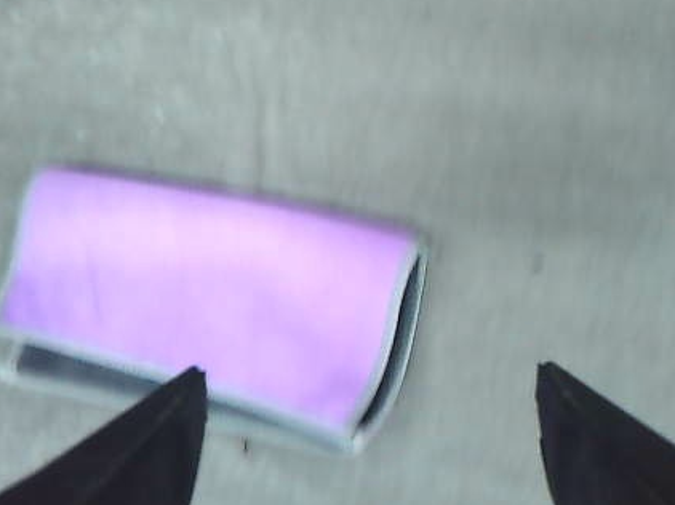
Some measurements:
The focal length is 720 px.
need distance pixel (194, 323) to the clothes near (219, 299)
1.9 cm

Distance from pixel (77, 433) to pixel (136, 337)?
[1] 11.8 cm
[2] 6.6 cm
[2]

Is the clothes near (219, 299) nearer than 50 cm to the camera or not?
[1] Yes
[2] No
[1]

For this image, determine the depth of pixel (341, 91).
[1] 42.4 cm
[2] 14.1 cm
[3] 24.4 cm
[1]

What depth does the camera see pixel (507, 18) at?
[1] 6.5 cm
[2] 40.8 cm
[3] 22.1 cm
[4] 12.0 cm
[2]

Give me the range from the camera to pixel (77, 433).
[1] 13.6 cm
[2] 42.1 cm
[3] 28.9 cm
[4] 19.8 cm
[2]

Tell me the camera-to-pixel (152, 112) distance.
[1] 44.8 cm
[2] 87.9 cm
[1]

